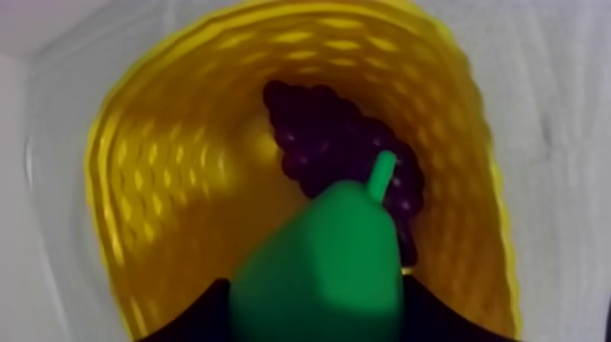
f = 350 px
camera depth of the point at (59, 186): 327 millimetres
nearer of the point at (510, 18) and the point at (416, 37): the point at (416, 37)
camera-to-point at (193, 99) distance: 193 millimetres
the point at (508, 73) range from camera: 220 millimetres
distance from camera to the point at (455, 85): 139 millimetres
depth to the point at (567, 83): 208 millimetres
